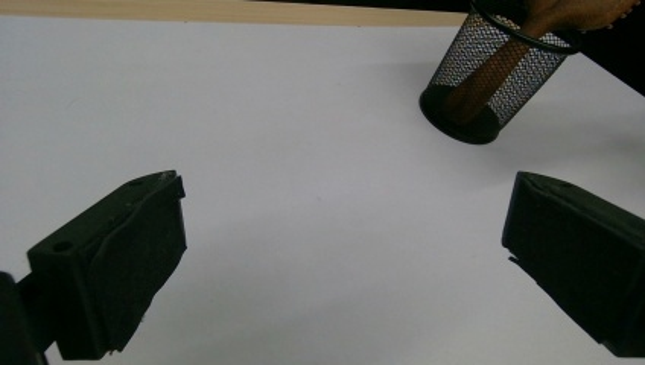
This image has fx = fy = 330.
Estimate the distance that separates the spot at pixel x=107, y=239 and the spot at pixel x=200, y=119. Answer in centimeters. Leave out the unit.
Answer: 19.6
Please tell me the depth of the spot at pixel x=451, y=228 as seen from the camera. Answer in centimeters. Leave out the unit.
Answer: 23.5
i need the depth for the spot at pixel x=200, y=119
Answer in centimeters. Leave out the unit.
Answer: 24.2
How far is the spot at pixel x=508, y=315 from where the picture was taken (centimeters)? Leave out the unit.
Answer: 20.2
